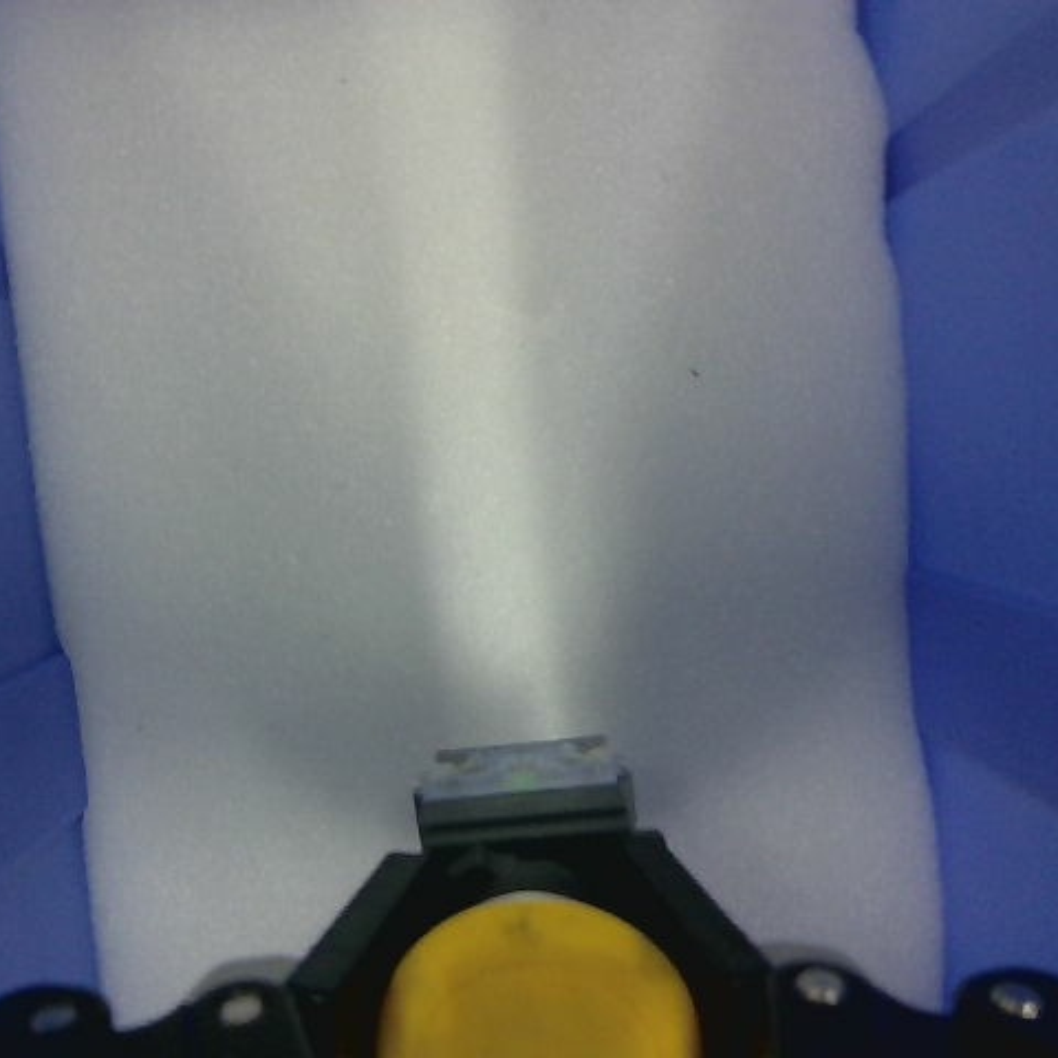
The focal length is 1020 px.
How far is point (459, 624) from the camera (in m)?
0.205
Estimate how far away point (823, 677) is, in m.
0.203
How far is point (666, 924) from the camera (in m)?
0.128
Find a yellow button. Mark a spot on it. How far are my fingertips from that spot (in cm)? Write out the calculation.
Where the fingertips would meet: at (523, 905), depth ≈ 16.0 cm
Yellow button: at (516, 979), depth ≈ 12.0 cm
Ahead = object depth - fingertip depth = 12.0 - 16.0 = -4.0 cm
Right of the fingertips ≈ -0.3 cm
Down from the fingertips ≈ -0.6 cm
Straight-line distance = √(ahead² + right² + down²) = √((-4.0)² + (-0.3)² + (-0.6)²) = 4.1 cm
